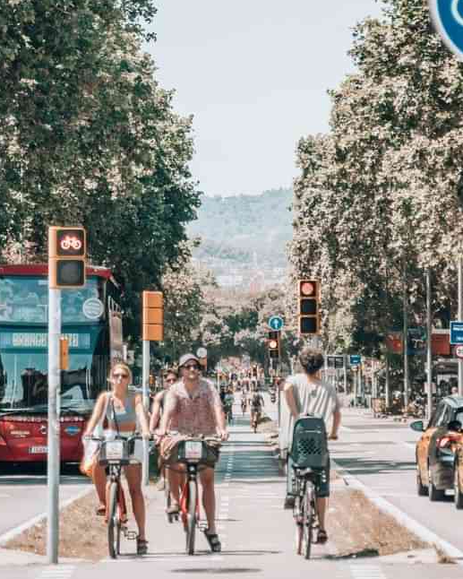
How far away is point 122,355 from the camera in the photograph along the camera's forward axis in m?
44.8

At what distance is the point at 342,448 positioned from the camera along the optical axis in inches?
2081

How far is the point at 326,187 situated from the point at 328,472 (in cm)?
5392

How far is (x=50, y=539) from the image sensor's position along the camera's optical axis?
16.5 metres

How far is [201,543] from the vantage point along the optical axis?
63.0 ft

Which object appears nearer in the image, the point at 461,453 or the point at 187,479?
the point at 187,479

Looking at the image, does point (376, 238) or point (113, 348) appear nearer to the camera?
point (113, 348)

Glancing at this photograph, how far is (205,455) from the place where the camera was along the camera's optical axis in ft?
57.1

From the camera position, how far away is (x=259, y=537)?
20.2 meters

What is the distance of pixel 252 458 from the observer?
4717 cm

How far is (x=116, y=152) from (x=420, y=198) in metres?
6.49

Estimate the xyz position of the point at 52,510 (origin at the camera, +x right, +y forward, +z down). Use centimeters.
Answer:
(-154, 1633, 190)

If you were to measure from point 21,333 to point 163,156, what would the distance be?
27.3 metres

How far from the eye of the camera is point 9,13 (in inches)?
1245

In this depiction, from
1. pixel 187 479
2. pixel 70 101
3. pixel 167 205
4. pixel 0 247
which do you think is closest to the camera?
pixel 187 479

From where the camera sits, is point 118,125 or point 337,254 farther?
point 337,254

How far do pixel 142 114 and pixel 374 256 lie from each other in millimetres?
35190

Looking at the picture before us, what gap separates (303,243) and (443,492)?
49070mm

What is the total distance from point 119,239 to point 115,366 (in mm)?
41853

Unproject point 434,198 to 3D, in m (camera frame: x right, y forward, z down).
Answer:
(3.92, 36.63, -1.75)

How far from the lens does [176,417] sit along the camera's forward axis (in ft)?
57.9

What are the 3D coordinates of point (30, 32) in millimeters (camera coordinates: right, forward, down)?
(-3437, 32483, -4375)

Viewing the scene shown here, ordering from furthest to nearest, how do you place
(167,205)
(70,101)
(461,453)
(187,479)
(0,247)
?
(167,205), (0,247), (70,101), (461,453), (187,479)
